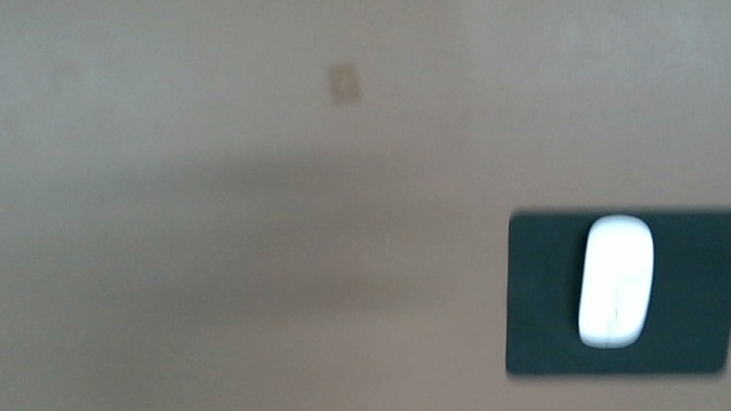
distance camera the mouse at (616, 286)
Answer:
From where the picture was taken, the mouse at (616, 286) is about 0.480 m away.
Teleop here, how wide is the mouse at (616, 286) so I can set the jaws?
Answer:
For the mouse at (616, 286), the width is 0.061 m.
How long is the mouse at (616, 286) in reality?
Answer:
In the real world, the longest dimension of the mouse at (616, 286) is about 0.123 m.
